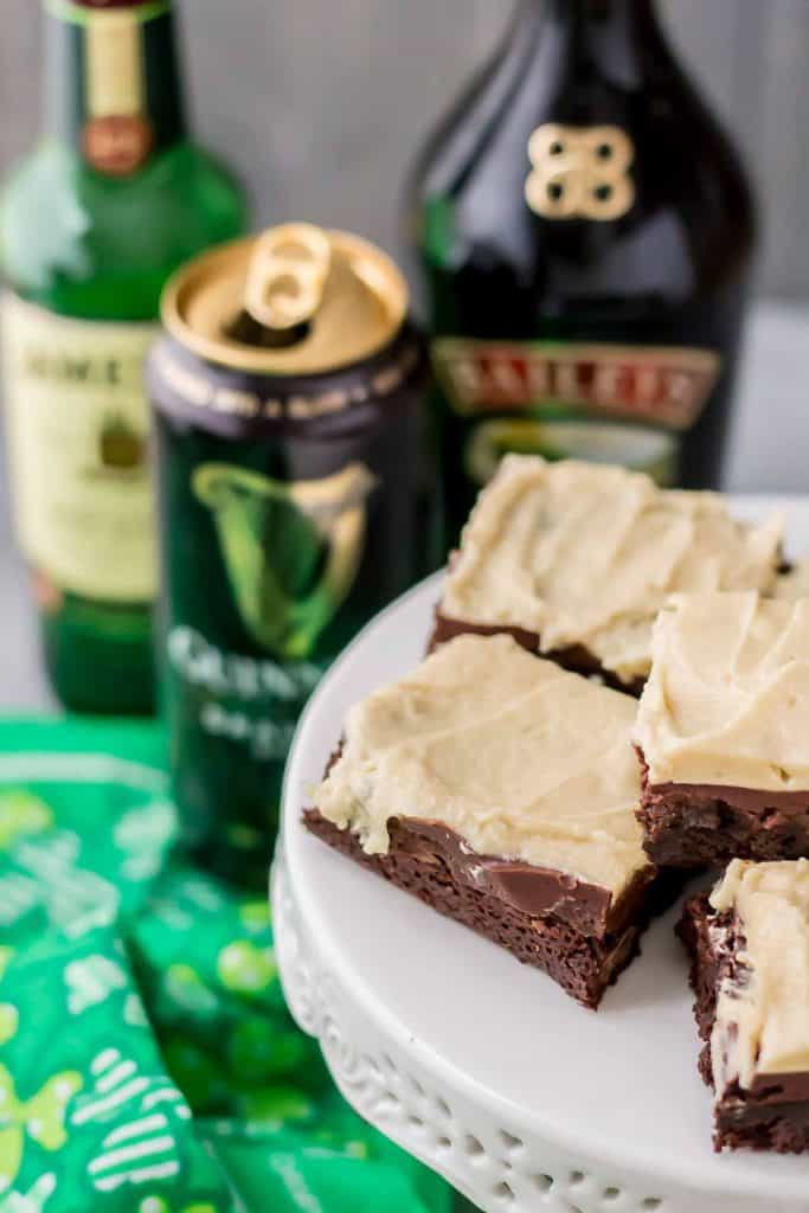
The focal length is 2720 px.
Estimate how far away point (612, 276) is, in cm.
68.4
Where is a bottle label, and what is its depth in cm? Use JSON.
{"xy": [573, 399], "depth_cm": 70.3}
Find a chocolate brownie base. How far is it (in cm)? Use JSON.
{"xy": [507, 911], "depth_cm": 52.1}
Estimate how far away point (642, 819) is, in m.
0.515
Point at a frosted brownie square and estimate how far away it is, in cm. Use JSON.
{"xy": [501, 807], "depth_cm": 52.0}
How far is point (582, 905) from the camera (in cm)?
51.2
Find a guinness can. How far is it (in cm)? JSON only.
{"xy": [275, 505], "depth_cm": 63.3}
